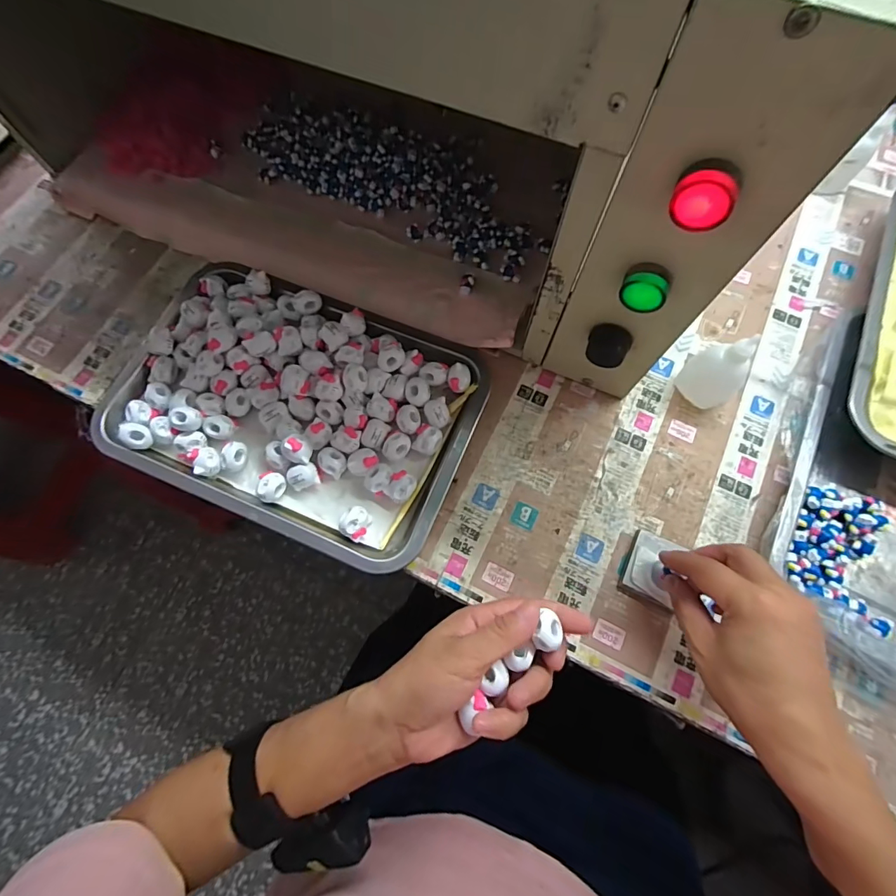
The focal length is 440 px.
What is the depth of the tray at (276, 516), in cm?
39.0
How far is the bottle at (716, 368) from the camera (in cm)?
37.6
